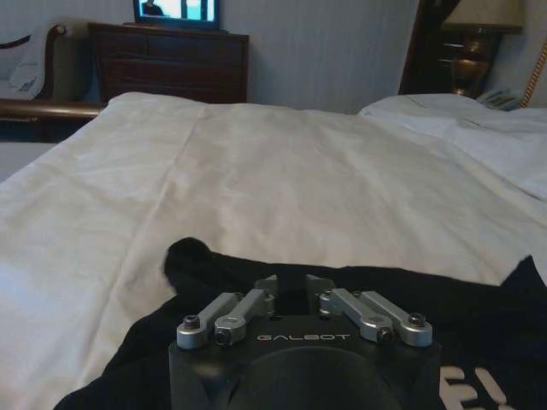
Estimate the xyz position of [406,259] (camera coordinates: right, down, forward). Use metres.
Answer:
(0.173, 0.066, 0.444)

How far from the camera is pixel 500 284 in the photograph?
38.4 centimetres

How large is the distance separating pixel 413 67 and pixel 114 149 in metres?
3.190

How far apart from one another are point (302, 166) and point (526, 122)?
0.740 m

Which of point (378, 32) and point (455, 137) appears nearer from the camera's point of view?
point (455, 137)

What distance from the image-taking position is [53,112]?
1.285 meters

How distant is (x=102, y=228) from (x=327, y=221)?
0.307 meters

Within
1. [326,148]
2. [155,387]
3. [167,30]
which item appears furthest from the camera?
[167,30]

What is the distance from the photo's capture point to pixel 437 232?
1.667 ft

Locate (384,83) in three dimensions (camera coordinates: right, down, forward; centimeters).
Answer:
(107.7, -124.6, 332.8)

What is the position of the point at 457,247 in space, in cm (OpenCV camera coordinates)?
(26.1, 5.5, 48.1)

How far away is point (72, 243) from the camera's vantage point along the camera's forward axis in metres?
0.391

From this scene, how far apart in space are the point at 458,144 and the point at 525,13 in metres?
1.703

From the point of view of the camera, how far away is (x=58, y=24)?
7.093 ft

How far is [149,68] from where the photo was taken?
255.7cm

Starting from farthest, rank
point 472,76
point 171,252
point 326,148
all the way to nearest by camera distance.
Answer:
1. point 472,76
2. point 326,148
3. point 171,252

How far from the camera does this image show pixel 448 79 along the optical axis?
3.161 m

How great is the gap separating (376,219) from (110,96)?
8.780ft

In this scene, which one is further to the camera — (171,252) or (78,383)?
(171,252)

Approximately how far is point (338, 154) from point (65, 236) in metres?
0.611

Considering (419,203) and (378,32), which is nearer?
(419,203)

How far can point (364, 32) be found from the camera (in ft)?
10.182

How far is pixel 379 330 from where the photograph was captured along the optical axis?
130 mm
